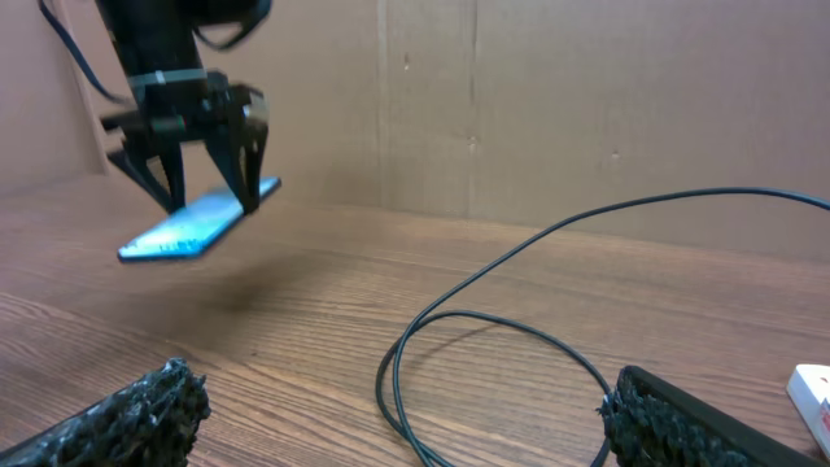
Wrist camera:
Operator: To get the phone at 183,238 sliding away from the white adapter at 808,388, which side of it do I hit, right or left, camera view?
Robot: Right
Operator: To stop the phone at 183,238 from being pushed sideways into the white adapter at 808,388, which side of the phone at 183,238 should a stopper go on, right or left, as the camera sees it?
Robot: Right
